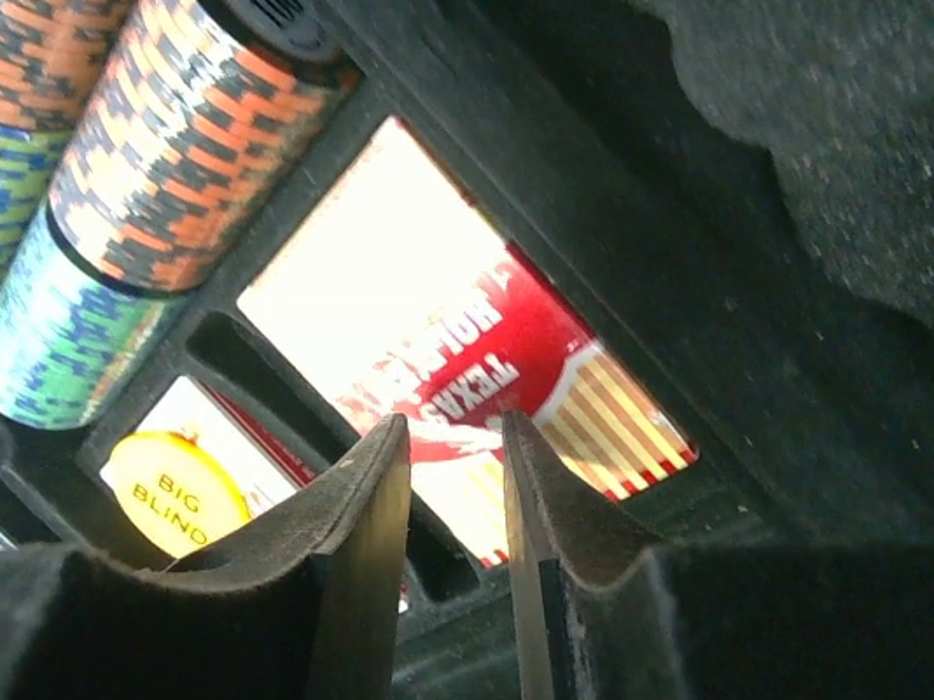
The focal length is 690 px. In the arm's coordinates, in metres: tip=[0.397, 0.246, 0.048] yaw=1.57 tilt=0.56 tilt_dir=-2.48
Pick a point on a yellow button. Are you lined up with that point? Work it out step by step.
Yellow button: pixel (175, 492)
Spot straight below the gripper: (465, 416)
Error right in the image ≈ -0.094 m
Error up in the image ≈ -0.045 m
Image right, in the arm's axes = (cos(yaw), sin(yaw)) = (cos(1.57), sin(1.57)) = (0.001, 1.000)
Image up, in the arm's axes = (-sin(yaw), cos(yaw)) = (-1.000, 0.001)
Move = error right × image right + error up × image up = -0.094 × (0.001, 1.000) + (-0.045) × (-1.000, 0.001) = (0.045, -0.094) m
Goal = tip + move = (0.397, 0.246) + (0.045, -0.094) = (0.442, 0.152) m
Length of the move = √(0.045² + (-0.094)²) = 0.104 m
Lined up (within 0.02 m)? 0.104 ≥ 0.02, so no
